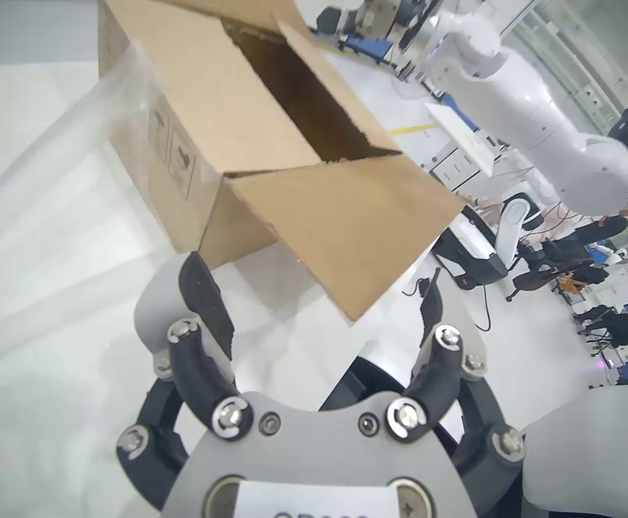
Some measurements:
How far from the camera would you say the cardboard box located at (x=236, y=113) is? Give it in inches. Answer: 7.5 inches
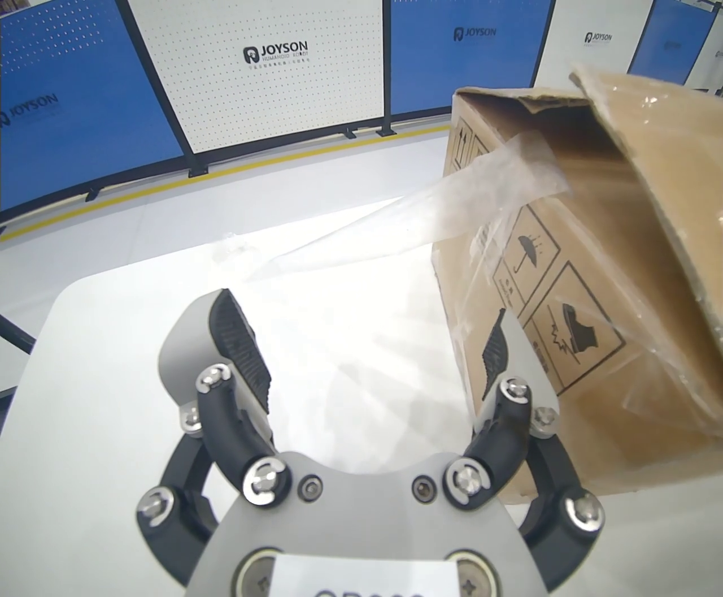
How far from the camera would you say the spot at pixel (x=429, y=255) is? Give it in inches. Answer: 12.1 inches
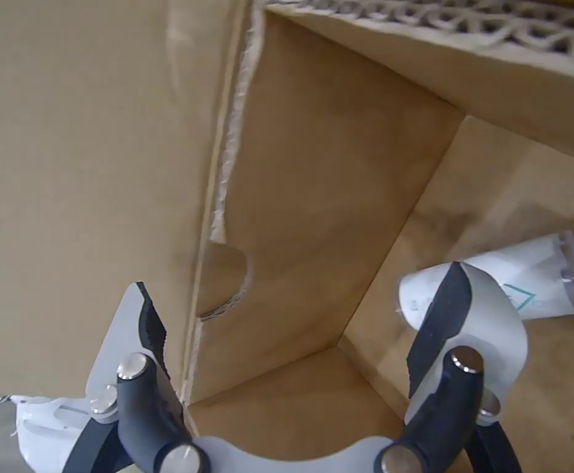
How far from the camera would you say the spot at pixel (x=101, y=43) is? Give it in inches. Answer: 4.5 inches
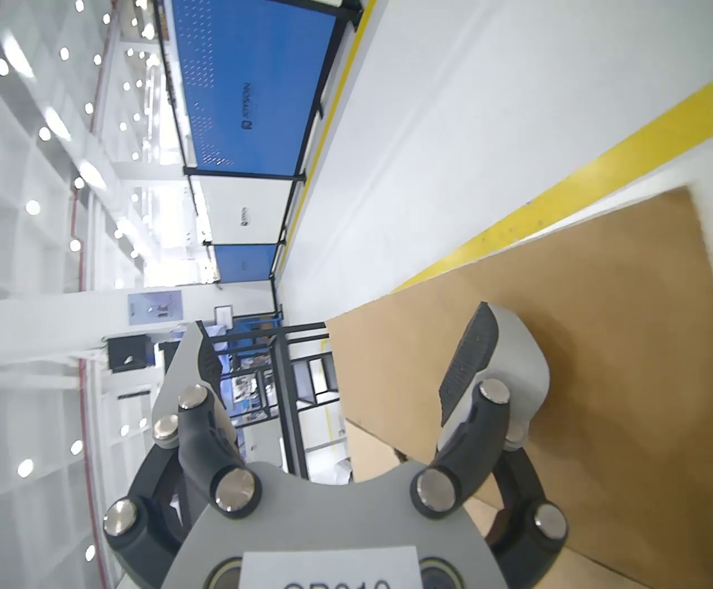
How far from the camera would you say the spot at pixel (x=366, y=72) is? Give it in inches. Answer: 64.3 inches
